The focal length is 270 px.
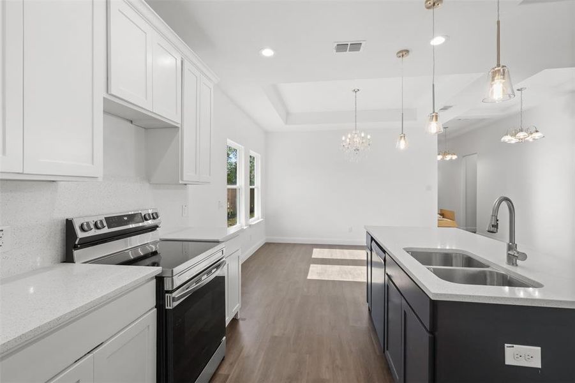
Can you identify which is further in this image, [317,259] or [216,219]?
[317,259]

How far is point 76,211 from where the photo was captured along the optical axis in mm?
1622

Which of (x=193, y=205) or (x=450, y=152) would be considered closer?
(x=193, y=205)

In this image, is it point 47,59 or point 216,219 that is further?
point 216,219

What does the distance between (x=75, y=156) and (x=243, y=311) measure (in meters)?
2.31

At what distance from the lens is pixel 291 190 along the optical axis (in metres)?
6.69

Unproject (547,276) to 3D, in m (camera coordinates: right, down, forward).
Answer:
(1.26, 0.41, 1.31)

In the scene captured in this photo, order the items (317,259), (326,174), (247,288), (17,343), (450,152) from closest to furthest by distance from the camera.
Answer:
(17,343) → (247,288) → (317,259) → (326,174) → (450,152)

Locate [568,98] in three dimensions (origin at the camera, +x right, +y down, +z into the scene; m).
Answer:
(4.91, -1.62, 4.72)

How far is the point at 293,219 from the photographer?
6.67m

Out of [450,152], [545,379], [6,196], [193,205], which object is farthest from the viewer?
[450,152]

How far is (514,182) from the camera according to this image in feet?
20.0

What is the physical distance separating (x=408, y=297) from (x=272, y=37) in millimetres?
2285

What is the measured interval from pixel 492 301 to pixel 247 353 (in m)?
1.83

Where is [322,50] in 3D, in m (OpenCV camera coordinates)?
(0.34, -1.35, 2.59)

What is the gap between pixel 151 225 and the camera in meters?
2.12

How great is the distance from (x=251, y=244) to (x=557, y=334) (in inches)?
187

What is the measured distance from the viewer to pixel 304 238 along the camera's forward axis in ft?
21.7

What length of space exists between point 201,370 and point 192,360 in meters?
0.17

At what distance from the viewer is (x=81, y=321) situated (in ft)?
3.18

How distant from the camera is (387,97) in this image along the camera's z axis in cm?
495

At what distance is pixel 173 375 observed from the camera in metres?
1.44

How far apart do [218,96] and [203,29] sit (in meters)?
1.41
